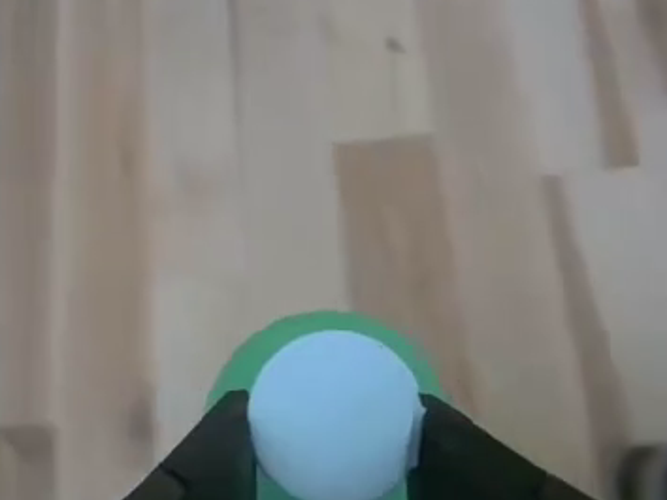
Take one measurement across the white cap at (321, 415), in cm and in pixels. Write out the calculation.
Actual span ≈ 2.6 cm
Endpoints: (249, 400), (414, 436)
Span in pixels = √((414 − 249)² + (436 − 400)²) = 169 px
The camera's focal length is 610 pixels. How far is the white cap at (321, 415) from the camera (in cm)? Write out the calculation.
Depth = focal length × actual span / span in pixels = 610 × 2.6 / 169 = 9.4 cm
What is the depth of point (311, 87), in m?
0.292
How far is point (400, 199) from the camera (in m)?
0.275
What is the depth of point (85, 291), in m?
0.275
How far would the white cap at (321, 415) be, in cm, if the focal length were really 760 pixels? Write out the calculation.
Depth = focal length × actual span / span in pixels = 760 × 2.6 / 169 = 11.7 cm
